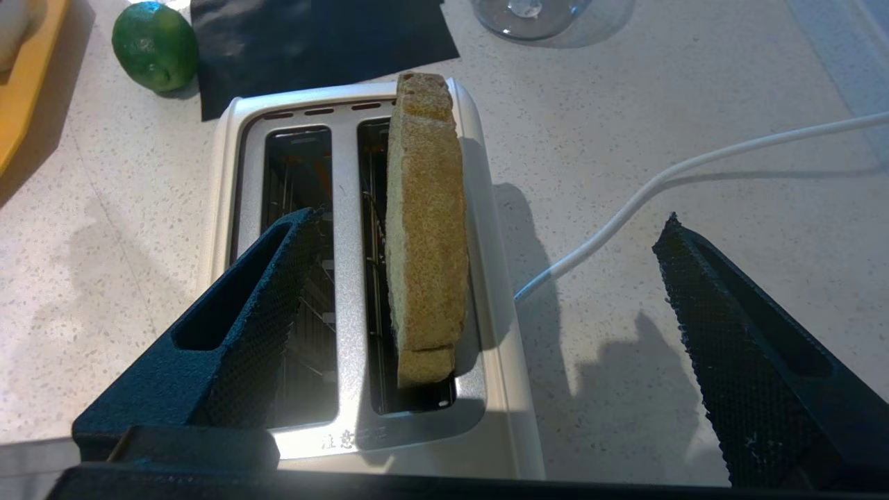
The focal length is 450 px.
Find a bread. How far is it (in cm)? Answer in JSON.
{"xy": [427, 259], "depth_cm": 11.2}
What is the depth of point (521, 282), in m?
0.354
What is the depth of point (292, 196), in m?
0.213
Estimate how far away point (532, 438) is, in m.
0.156
